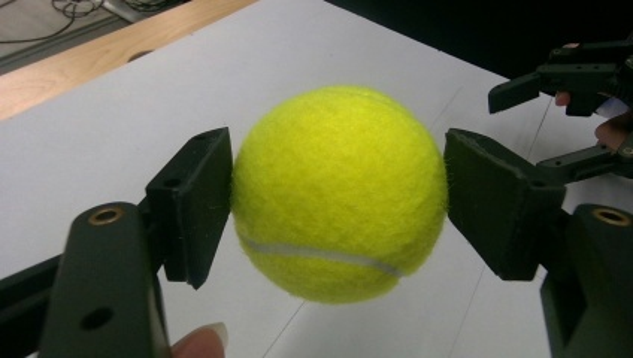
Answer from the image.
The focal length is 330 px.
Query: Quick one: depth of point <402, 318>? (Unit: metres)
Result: 0.212 m from the camera.
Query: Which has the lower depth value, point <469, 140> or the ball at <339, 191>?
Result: The ball at <339, 191> is closest.
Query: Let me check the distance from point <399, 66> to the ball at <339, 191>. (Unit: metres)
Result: Approximately 0.373 m.
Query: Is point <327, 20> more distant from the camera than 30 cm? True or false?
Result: True.
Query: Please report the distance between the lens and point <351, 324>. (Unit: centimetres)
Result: About 20.6 cm from the camera.
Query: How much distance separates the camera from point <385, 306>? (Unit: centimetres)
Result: That's 21.5 cm.
